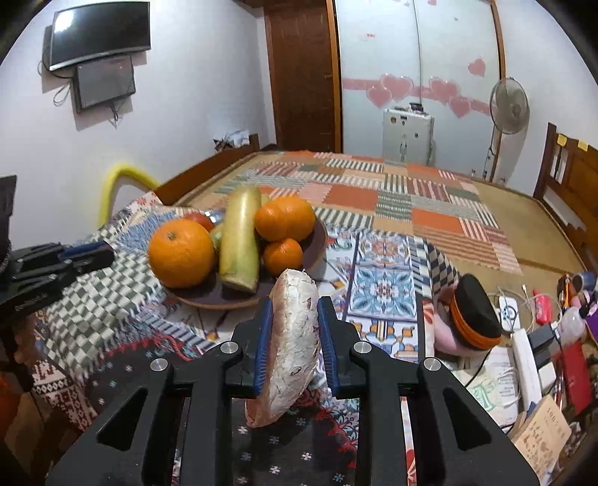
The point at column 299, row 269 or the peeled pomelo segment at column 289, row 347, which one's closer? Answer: the peeled pomelo segment at column 289, row 347
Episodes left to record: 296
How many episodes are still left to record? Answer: 296 episodes
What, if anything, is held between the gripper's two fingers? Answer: The gripper is holding a pale pinkish, elongated piece that looks like a peeled citrus segment.
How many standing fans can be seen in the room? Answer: There is one standing fan.
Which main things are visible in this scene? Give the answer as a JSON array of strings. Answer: ["robot gripper", "plate", "orange fruits", "pale green elongated fruit or vegetable", "patterned tablecloth", "wall-mounted screen", "fan", "brown door", "wardrobe with heart decorations", "silver case", "patchwork bedspread", "wooden headboard"]
